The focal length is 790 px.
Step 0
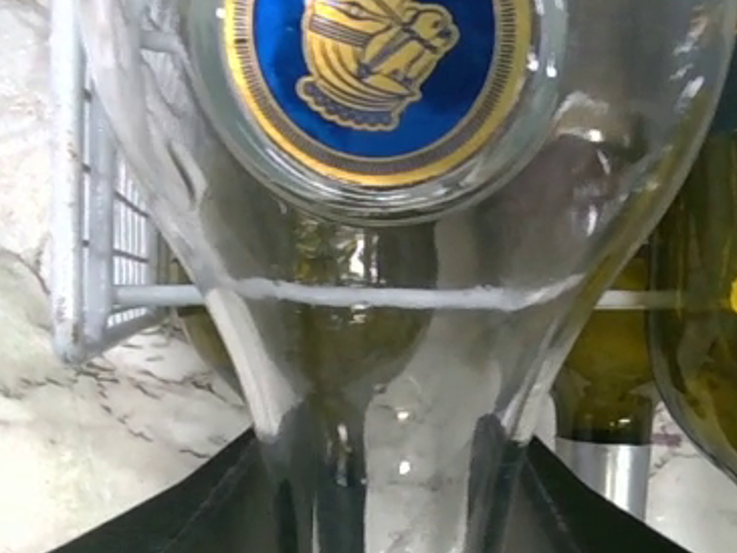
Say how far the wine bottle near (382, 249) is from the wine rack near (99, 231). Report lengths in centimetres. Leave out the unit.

4.9

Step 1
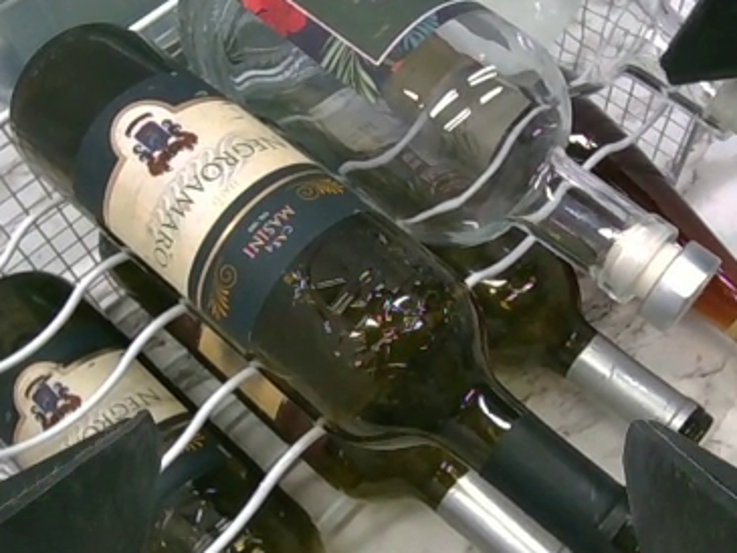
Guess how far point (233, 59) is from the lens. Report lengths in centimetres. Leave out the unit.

33.8

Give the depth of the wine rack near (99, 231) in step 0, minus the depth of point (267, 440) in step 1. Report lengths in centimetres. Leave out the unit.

-28.6

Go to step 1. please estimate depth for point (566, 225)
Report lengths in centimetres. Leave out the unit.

29.5

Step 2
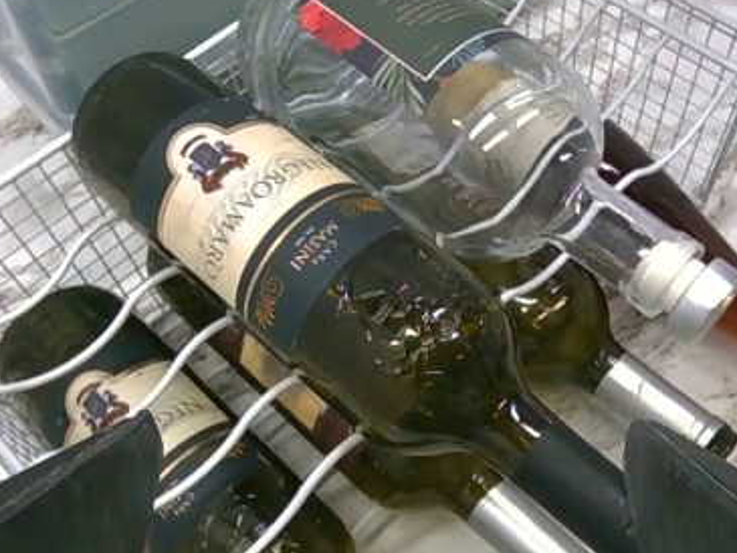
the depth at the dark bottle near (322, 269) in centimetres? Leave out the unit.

28.7

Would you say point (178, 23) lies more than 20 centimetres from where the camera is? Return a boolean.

true

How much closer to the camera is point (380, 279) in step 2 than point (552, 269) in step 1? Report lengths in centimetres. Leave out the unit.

10.4

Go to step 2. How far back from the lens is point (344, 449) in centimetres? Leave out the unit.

30.4

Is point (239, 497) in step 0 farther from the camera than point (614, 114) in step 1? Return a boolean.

false

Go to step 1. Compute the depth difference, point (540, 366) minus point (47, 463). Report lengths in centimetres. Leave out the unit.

26.8

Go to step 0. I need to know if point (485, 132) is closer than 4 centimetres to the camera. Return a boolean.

false

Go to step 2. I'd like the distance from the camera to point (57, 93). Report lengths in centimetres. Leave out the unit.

42.4

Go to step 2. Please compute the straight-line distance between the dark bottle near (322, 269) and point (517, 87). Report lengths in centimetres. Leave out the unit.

10.5

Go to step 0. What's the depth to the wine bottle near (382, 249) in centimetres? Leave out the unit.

9.5

